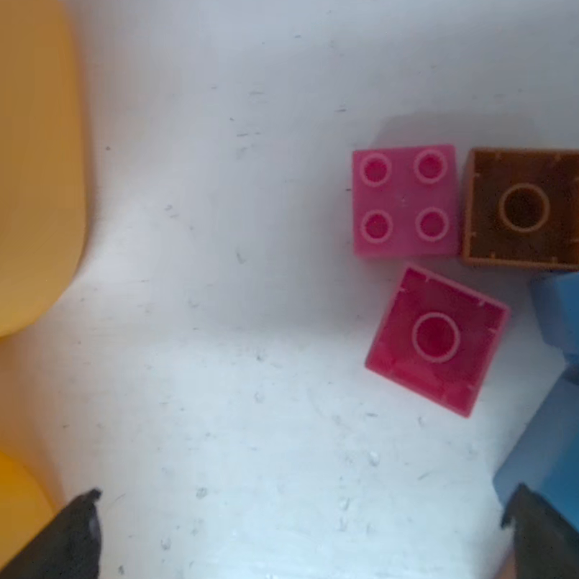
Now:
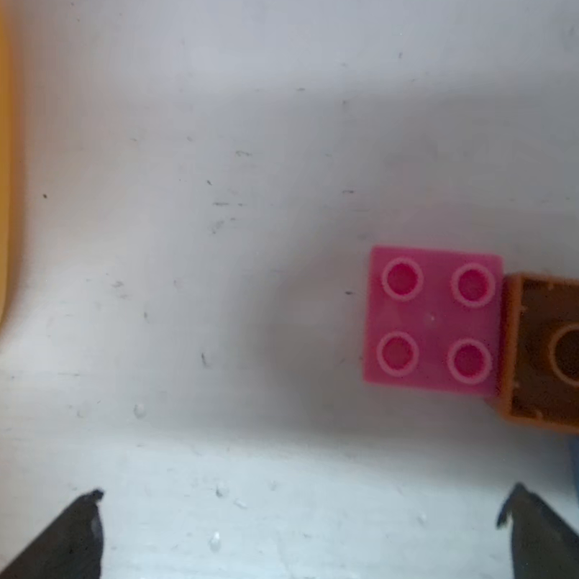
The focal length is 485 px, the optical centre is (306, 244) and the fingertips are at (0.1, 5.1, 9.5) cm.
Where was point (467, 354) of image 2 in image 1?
[431, 219]
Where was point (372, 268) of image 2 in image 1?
[353, 166]
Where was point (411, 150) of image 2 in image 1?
[389, 71]
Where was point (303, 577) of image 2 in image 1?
[331, 415]
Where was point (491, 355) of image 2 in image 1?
[450, 217]
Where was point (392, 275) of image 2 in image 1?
[368, 168]
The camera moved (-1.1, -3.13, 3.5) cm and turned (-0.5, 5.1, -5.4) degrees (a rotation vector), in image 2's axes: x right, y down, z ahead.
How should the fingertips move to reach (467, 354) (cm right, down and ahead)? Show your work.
Match in image 1: (431, 219)
Lens distortion: small
Without the rotation = (431, 219) rotated by (0.5, -5.1, 5.4) degrees = (388, 225)
Disparity in y = 225 - 354 = -129 px
Pixels from centre = 225 - 244 = -19 px
Depth = (focal length × move down - pixels from centre × move ahead) / disparity = (485 × (-3.13) - (-19) × 3.5) / (-129) = (-1518.05 - (-66.5)) / (-129) = -1451.55 / (-129) = 11.3 cm
Right of the camera = (x - centre x) × depth / focal length = (467 - 306) × 11.3 / 485 = 3.8 cm
Down from the camera = (y - centre y) × depth / focal length = (354 - 244) × 11.3 / 485 = 2.6 cm
From the fingertips = (right, down, depth) - fingertips = (3.8, 2.6, 11.3) - (0.1, 5.1, 9.5) = (3.7, -2.5, 1.8) cm
Between the fingers? no
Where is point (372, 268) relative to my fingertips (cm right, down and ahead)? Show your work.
Match in image 1: (353, 166)
Lens distortion: small, but non-square pixels can throw off triangulation
Estimated depth ≈ 11.9 cm
Right of the camera = (x - centre x) × depth / focal length = (372 - 306) × 11.9 / 485 = 1.6 cm
Down from the camera = (y - centre y) × depth / focal length = (268 - 244) × 11.9 / 485 = 0.6 cm
From the fingertips = (right, down, depth) - fingertips = (1.6, 0.6, 11.9) - (0.1, 5.1, 9.5) = (1.5, -4.5, 2.4) cm
Between the fingers? no
